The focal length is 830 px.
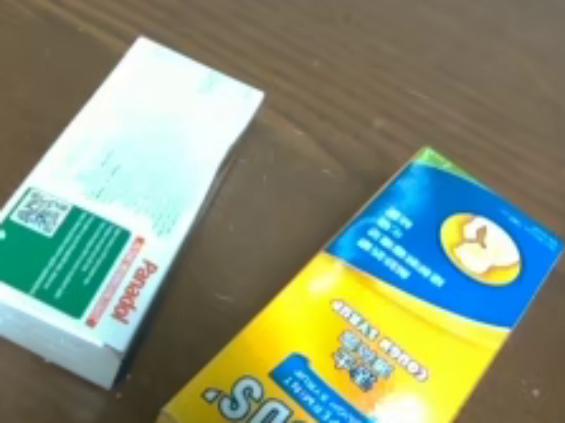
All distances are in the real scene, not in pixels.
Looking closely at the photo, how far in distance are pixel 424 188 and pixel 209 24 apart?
5.38 inches

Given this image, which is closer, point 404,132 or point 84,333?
point 84,333

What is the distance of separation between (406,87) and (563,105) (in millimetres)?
84

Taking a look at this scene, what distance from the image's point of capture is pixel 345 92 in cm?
35.6

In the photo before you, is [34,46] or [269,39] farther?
[269,39]

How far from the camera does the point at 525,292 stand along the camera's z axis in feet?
0.84

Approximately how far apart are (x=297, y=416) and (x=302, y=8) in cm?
23.1

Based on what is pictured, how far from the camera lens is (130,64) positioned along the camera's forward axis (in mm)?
284

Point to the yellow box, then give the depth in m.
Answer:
(358, 376), 0.215 m

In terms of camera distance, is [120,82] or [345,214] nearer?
[120,82]

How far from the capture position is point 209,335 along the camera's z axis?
10.15 inches

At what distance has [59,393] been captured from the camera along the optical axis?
22.9cm

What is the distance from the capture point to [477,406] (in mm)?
277

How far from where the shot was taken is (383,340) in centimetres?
22.5

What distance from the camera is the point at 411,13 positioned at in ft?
1.35

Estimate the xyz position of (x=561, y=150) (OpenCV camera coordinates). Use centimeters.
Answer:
(12.2, -2.7, 37.9)

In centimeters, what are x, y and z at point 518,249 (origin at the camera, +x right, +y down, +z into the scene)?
(7.2, 1.2, 26.5)

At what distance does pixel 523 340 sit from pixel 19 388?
0.575ft
